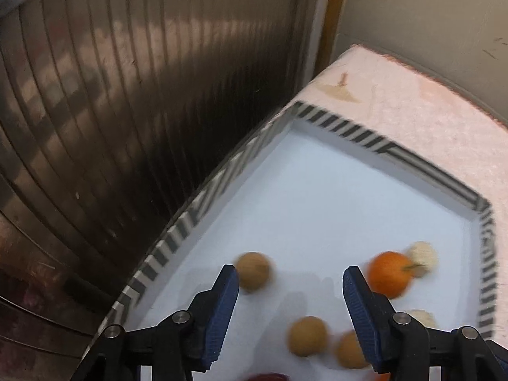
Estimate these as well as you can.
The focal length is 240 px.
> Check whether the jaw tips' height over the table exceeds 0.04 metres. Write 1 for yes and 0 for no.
0.
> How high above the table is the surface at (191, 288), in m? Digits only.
0.000
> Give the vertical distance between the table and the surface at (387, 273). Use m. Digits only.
0.027
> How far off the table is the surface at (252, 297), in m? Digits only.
0.000
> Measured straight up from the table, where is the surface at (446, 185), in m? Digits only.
0.024
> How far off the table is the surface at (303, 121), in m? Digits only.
0.018
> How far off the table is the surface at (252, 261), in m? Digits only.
0.022
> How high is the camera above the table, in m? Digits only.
0.152
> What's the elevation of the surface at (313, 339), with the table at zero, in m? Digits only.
0.020
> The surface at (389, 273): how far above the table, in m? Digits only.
0.028
